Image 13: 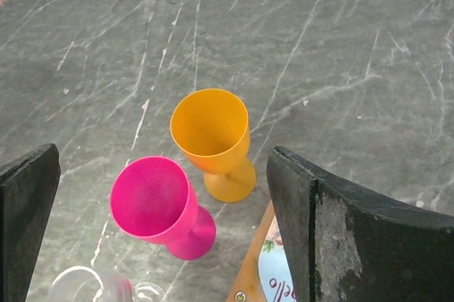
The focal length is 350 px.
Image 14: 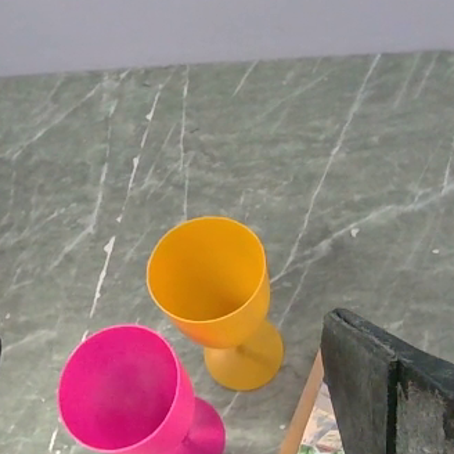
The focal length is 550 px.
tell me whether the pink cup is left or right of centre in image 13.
left
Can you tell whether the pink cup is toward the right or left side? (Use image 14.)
left
